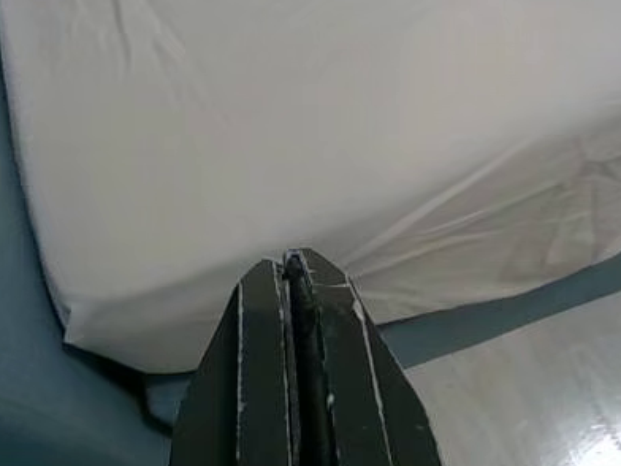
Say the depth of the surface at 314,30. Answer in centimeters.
55.5
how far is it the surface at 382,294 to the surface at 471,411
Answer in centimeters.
31.2
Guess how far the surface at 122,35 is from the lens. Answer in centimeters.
61.0
